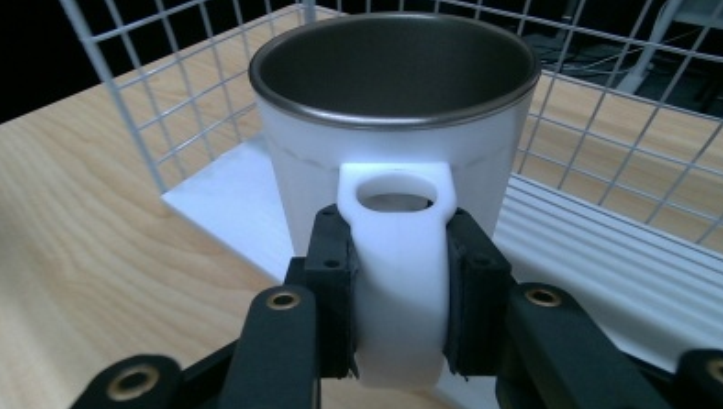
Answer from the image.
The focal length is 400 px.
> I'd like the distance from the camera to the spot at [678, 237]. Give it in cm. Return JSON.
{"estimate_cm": 22.8}
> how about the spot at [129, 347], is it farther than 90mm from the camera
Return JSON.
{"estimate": true}
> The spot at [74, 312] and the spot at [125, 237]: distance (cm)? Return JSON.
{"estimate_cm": 5.3}
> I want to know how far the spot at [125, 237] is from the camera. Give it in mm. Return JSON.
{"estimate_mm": 248}
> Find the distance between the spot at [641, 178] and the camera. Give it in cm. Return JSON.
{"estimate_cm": 28.0}
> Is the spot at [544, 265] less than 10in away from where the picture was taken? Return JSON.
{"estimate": true}
